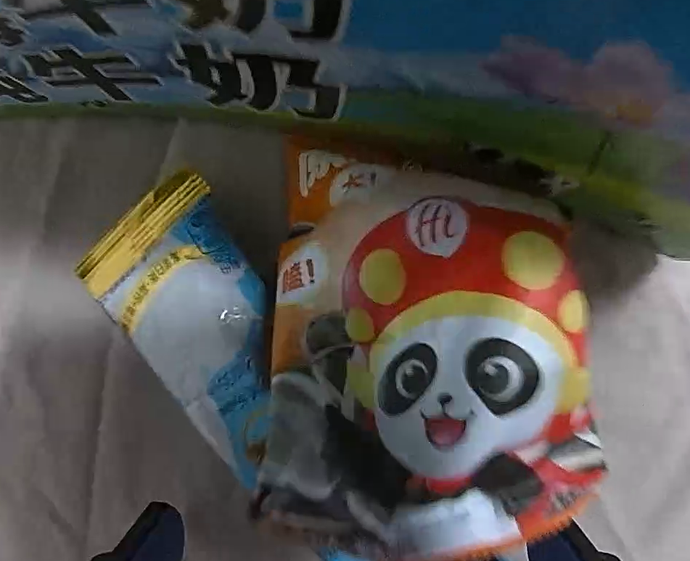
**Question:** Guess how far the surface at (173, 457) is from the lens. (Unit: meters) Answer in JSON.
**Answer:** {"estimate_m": 0.100}

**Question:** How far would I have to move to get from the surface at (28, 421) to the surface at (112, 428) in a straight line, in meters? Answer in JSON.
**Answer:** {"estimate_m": 0.031}

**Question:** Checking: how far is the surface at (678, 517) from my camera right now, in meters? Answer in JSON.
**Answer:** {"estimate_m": 0.091}

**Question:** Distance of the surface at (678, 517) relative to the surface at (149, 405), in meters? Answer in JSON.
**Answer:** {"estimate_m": 0.155}

